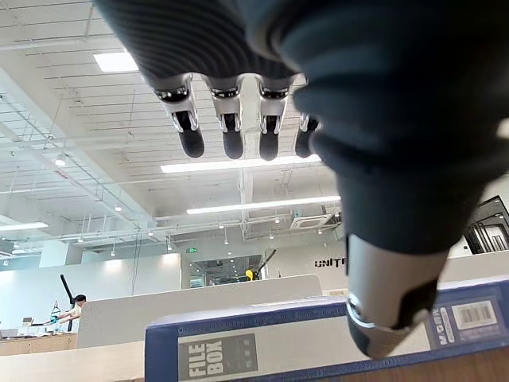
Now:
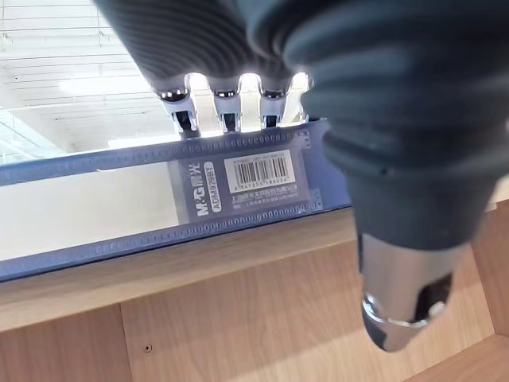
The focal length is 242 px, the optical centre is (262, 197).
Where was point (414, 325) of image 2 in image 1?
on the gripper
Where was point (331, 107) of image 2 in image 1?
on the gripper
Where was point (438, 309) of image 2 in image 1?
on the gripper
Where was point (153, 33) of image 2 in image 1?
on the gripper
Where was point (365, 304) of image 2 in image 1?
on the gripper
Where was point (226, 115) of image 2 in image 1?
on the gripper
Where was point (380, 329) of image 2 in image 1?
on the gripper
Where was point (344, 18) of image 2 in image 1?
on the gripper
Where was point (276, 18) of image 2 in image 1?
on the gripper
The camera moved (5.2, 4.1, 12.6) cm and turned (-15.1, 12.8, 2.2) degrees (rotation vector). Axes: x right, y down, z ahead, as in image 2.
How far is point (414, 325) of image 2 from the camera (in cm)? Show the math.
Same point in image 1: it moves with the camera, so can't triangulate
Estimated depth ≈ 7.7 cm
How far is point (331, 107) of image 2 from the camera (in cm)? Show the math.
Same point in image 1: it moves with the camera, so can't triangulate
Estimated depth ≈ 5.6 cm
